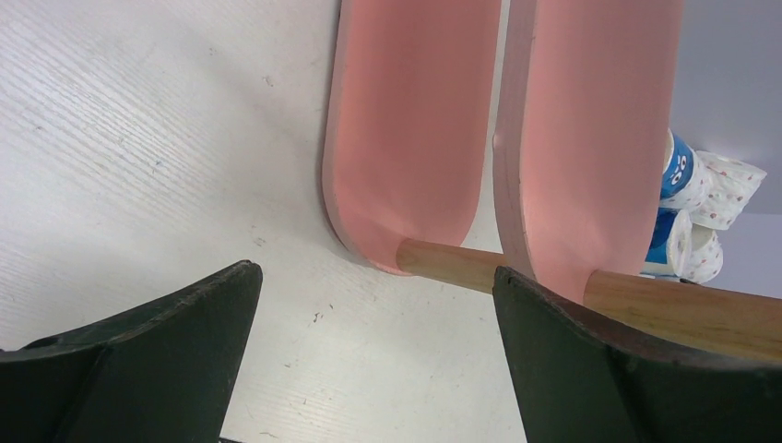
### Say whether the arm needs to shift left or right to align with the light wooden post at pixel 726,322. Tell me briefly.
I'm going with right.

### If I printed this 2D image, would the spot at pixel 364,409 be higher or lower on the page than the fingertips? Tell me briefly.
The spot at pixel 364,409 is lower in the 2D image.

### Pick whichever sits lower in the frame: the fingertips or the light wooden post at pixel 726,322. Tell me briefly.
The light wooden post at pixel 726,322 is lower in the frame.

